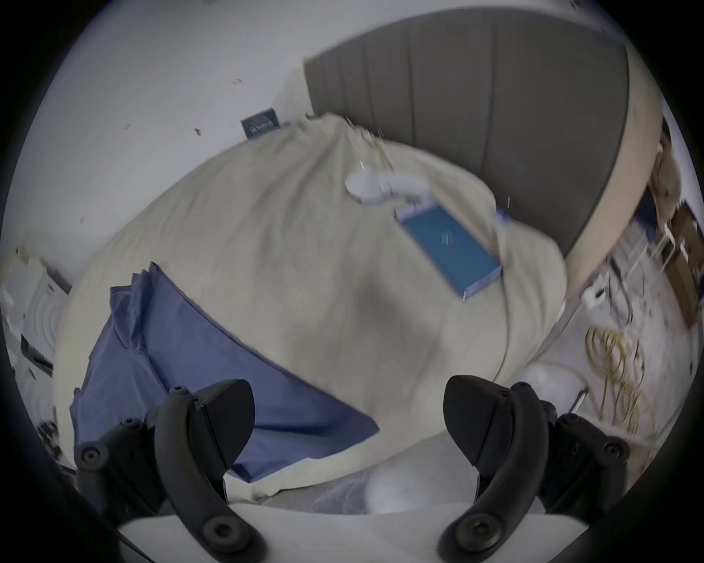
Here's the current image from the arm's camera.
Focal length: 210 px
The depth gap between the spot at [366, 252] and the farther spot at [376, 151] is 12.5 centimetres.
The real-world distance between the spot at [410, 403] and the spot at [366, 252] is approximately 17.5 centimetres.
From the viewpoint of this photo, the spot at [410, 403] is 16.4 centimetres away.
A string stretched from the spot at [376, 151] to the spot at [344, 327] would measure 36.6 centimetres.
